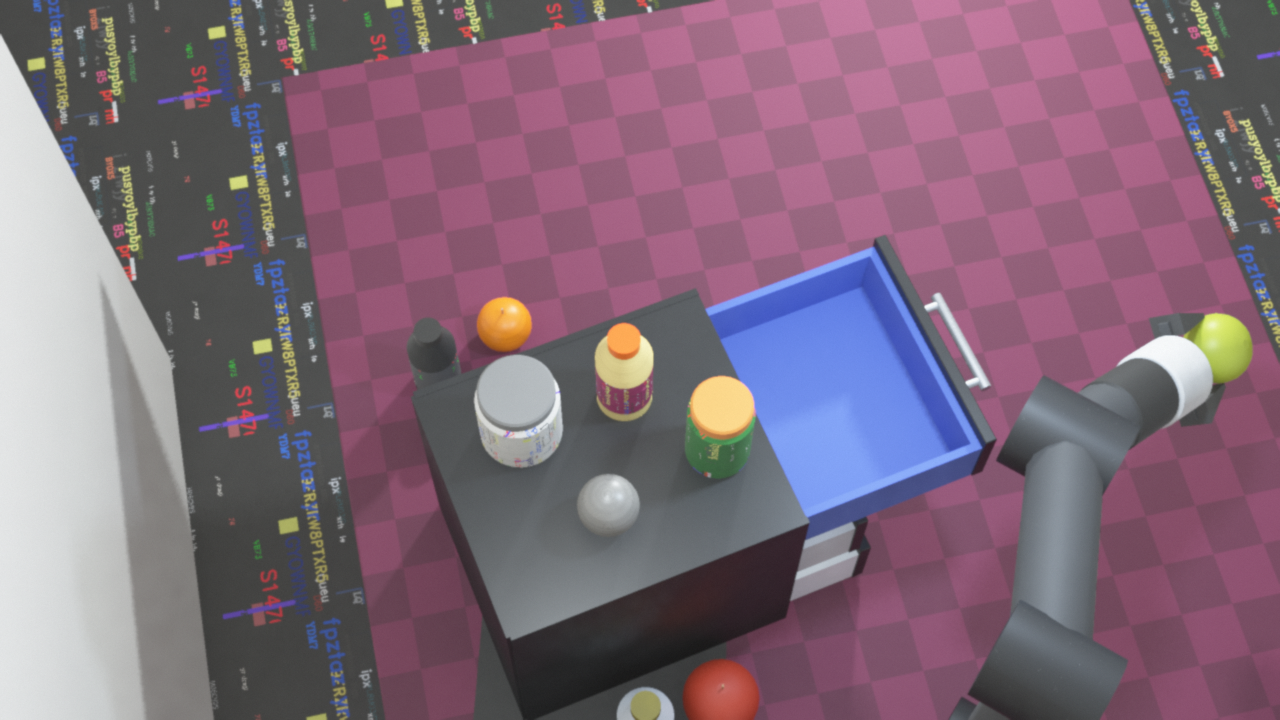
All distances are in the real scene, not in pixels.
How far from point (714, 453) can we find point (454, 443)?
252 mm

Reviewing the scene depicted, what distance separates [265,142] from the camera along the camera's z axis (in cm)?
300.4

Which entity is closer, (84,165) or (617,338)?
(617,338)

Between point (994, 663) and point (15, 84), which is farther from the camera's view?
point (15, 84)

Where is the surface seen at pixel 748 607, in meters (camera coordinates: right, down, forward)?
(0.110, 0.251, 1.844)

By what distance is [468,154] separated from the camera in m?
2.188

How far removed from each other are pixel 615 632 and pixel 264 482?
3.758ft

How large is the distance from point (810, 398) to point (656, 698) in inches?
13.20

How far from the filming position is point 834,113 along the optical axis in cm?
221.6

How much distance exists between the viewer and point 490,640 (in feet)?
6.316

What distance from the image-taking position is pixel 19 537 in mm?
1720

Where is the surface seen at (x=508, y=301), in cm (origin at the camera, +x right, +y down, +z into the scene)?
(-14.7, -6.6, 204.2)

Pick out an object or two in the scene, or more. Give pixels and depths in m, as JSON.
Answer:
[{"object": "bottle", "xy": [432, 353], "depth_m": 1.955}, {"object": "jar", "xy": [719, 427], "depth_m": 1.606}]

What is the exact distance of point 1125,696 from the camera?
190.2 cm

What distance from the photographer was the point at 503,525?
1677 mm

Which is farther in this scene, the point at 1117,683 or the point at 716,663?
the point at 716,663

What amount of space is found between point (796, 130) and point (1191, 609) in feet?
2.374

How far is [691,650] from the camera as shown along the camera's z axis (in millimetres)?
1899
